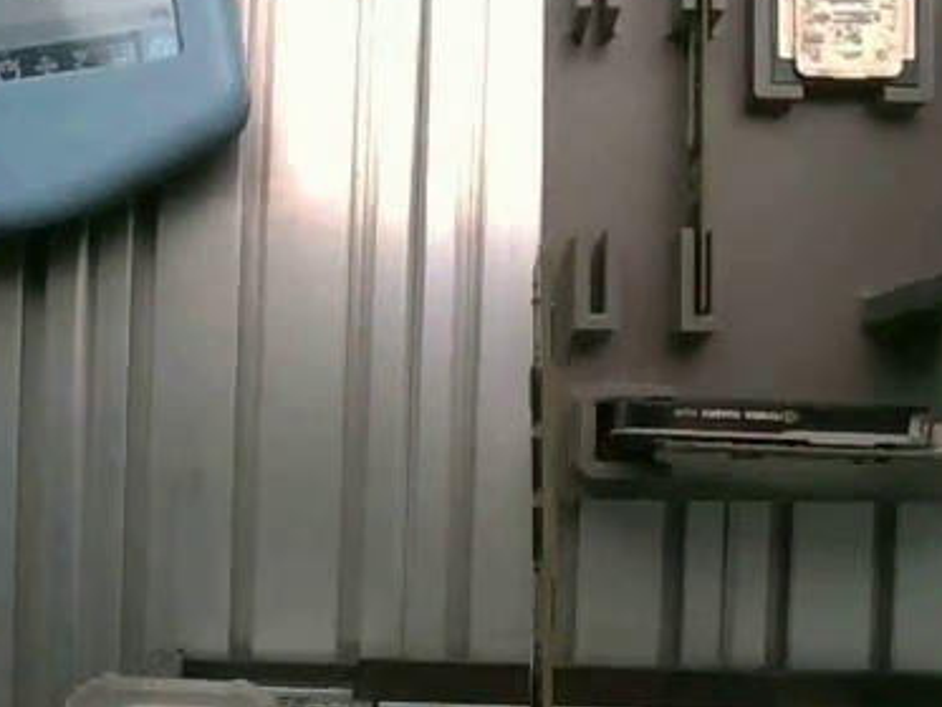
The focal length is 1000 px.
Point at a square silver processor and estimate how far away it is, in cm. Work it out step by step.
Position in the image: (847, 6)
Opposite edges: (779, 17), (912, 17)
Apparent size = 912 - 779 = 133 px
True size ≈ 4.8 cm
Distance from the camera = focal length * true size / apparent size = 1000 * 4.8 / 133 = 36.1 cm
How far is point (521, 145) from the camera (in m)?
0.365
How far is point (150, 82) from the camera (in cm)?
32.6
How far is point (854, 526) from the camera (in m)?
0.372
